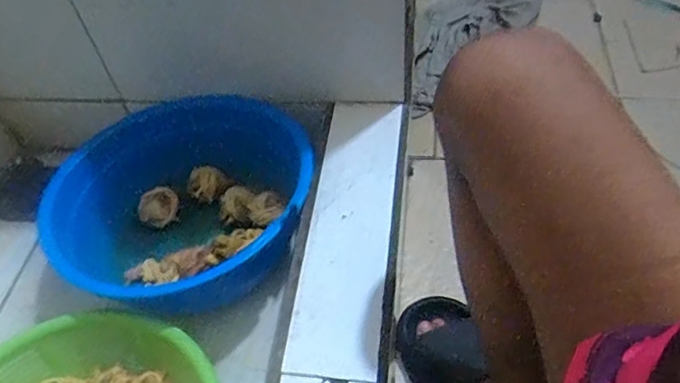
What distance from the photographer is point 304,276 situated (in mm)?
577

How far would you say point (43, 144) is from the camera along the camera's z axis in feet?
2.849

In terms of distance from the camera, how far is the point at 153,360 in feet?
1.957

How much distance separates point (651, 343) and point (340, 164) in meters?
0.410

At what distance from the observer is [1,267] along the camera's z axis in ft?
2.461

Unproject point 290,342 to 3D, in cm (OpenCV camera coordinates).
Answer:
(-4.8, 14.6, 54.2)

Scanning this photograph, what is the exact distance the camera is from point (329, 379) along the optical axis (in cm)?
51.7

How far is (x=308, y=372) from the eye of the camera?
52.3 centimetres

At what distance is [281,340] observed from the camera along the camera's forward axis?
556 millimetres

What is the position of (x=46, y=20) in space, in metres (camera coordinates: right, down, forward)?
(-0.371, -0.216, 0.710)

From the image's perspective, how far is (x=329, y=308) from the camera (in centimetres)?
55.9

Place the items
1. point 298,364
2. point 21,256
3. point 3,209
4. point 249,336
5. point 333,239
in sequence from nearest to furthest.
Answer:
1. point 298,364
2. point 333,239
3. point 249,336
4. point 21,256
5. point 3,209

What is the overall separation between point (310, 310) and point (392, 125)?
0.273 m

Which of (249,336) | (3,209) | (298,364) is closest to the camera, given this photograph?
(298,364)

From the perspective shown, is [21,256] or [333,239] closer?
[333,239]

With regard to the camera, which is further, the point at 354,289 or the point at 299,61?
the point at 299,61

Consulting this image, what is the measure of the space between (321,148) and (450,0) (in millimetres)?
771

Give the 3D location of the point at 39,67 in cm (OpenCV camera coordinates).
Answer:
(-41.5, -17.1, 77.4)

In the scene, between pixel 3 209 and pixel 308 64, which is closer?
pixel 308 64

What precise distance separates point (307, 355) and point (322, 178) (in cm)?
20.9

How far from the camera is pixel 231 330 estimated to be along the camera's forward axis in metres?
0.655

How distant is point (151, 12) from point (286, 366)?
451 millimetres

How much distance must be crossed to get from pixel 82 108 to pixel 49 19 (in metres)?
0.151
